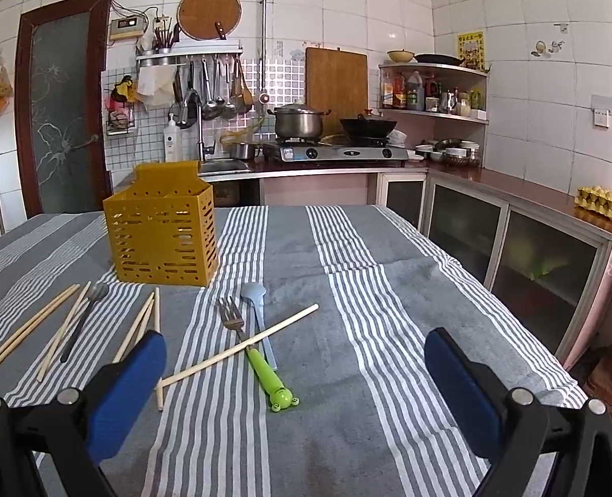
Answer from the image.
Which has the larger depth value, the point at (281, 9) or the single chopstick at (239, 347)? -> Between the point at (281, 9) and the single chopstick at (239, 347), the greater distance from the camera belongs to the point at (281, 9).
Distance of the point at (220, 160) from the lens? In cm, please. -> The range from the camera to the point at (220, 160) is 159 cm.
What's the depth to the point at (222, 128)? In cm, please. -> The point at (222, 128) is at a depth of 162 cm.
